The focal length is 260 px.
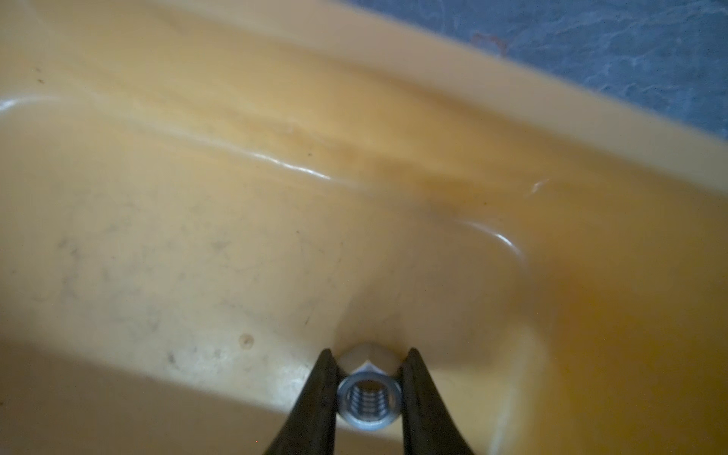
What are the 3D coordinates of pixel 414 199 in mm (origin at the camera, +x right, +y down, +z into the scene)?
(18, -8, 92)

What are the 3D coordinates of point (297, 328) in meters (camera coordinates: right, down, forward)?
(-0.025, 0.037, 0.094)

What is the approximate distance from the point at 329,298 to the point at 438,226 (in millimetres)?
46

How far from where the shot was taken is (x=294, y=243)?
9.1cm

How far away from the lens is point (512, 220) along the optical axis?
94 millimetres

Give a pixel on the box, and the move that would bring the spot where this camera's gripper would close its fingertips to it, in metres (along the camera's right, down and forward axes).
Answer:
(196, 236), offset (-0.061, -0.046, -0.004)

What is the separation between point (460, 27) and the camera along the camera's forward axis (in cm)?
8.8

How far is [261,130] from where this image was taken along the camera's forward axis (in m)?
0.09

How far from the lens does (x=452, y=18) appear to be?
0.09 metres

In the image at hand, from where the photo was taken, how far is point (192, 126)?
8.7 centimetres

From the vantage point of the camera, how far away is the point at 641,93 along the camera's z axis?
92mm

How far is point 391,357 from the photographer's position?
0.305ft

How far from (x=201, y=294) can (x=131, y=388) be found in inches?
1.77

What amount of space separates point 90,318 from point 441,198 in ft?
0.44

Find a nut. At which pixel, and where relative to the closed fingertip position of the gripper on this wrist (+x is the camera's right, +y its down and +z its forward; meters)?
(367, 398), offset (0.000, 0.008, -0.004)

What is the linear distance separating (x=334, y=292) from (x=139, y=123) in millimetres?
86
